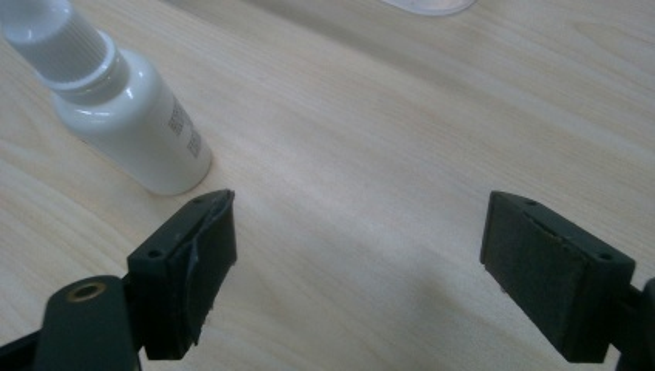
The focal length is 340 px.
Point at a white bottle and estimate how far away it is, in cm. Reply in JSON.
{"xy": [119, 108], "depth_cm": 9.1}
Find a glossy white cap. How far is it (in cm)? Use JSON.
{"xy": [68, 51], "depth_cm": 7.6}
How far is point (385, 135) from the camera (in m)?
0.144
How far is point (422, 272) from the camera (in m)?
0.123
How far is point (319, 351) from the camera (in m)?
0.115
